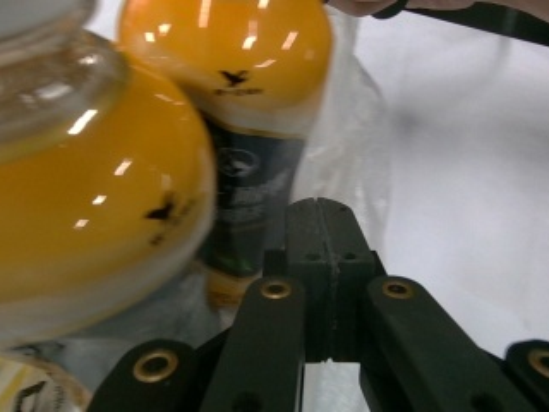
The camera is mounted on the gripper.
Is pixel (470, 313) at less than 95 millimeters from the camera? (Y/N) N
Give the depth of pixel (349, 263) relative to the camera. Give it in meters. Estimated at 0.08 meters.
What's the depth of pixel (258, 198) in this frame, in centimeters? Around 12 centimeters.
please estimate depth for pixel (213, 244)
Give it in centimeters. 14 centimeters, roughly.
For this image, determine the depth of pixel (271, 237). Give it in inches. The camera is 6 inches from pixel (271, 237).
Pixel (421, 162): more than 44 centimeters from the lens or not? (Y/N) N
